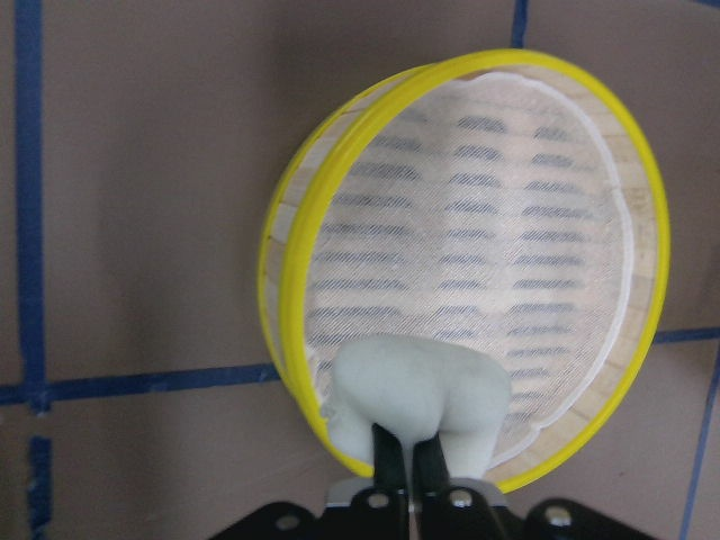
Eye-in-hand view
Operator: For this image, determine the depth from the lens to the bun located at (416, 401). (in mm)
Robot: 144mm
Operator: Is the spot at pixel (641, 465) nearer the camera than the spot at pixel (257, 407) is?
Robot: no
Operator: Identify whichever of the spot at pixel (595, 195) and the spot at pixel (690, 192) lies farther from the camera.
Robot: the spot at pixel (690, 192)
